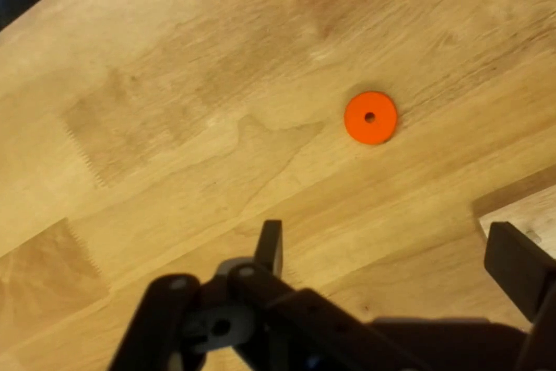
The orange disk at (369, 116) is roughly 3.7 centimetres across.
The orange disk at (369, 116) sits 27.5 centimetres from the camera.
